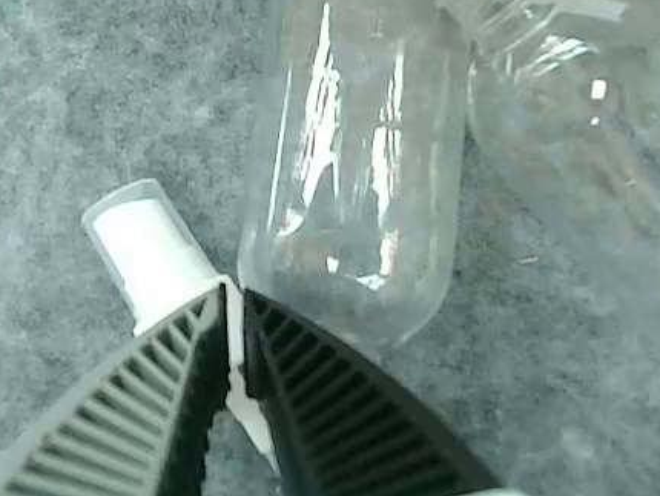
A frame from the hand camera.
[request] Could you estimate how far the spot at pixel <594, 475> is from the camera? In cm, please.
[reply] Roughly 14.5 centimetres.
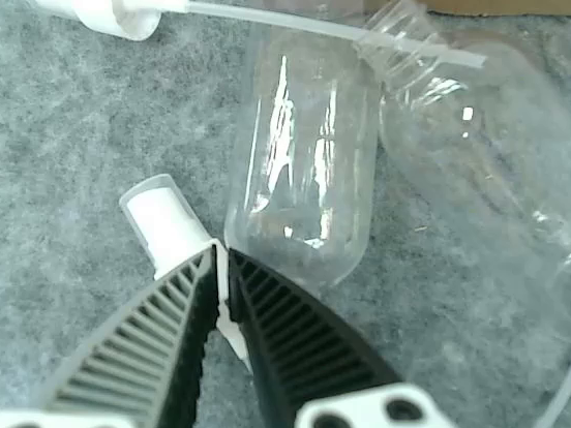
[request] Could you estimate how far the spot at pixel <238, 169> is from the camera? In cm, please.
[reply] Roughly 15.1 centimetres.
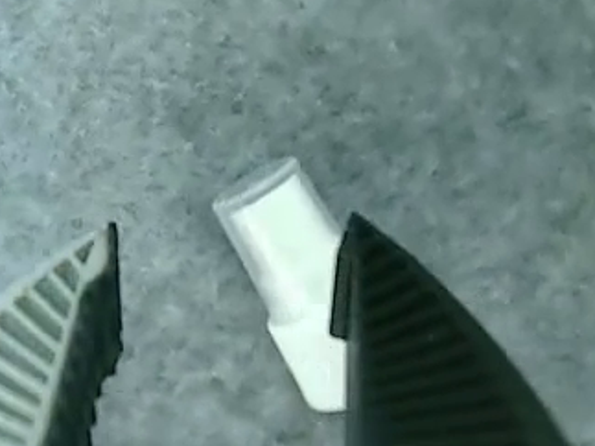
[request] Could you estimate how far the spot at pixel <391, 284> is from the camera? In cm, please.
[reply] Roughly 12.1 centimetres.
